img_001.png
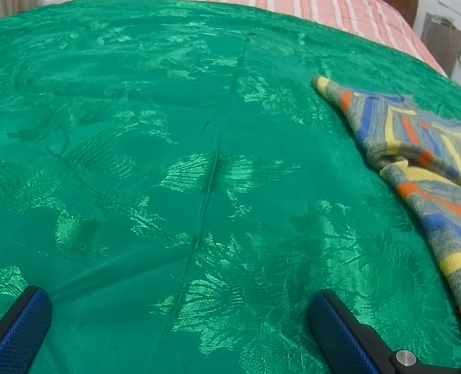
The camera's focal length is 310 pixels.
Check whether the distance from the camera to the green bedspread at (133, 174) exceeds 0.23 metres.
nope
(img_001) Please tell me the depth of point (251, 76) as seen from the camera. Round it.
0.27 metres
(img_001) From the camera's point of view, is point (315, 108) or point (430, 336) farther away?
point (315, 108)
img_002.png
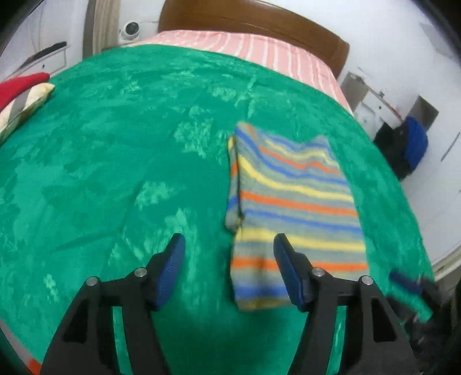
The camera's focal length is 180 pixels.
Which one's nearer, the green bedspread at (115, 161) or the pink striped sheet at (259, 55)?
the green bedspread
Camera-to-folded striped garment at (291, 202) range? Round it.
0.19 metres
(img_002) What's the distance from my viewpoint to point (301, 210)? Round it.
0.19 metres
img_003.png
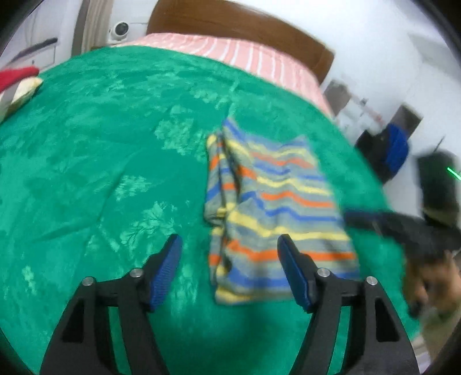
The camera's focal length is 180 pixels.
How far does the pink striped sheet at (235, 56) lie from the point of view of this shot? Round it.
1.04 metres
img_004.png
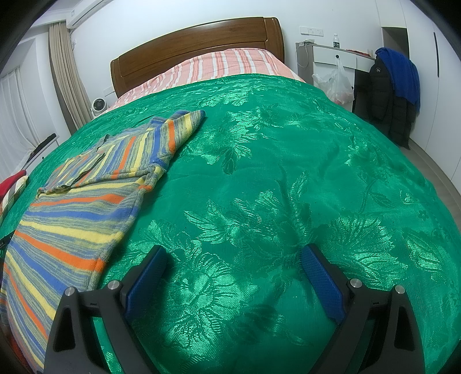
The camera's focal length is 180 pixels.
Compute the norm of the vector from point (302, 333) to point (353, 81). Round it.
1.79 metres
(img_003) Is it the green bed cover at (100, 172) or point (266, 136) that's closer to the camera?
the green bed cover at (100, 172)
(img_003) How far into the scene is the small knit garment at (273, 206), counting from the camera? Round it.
0.19 metres
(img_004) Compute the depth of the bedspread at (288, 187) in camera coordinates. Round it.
0.13 metres
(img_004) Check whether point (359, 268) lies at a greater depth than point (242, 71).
nope
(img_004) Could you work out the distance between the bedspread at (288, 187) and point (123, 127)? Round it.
0.48 metres
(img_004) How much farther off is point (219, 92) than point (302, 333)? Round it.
0.37 metres
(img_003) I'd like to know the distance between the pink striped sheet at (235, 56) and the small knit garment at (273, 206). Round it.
1.31 metres
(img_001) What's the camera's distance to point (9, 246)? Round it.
0.09 metres
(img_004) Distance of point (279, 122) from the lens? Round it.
0.22 metres
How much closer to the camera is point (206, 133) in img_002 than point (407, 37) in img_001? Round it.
0.96 metres
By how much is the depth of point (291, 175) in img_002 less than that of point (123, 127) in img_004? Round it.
0.18 metres
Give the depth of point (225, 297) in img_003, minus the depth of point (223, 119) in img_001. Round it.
-0.06 metres
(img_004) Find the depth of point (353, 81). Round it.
1.03 metres
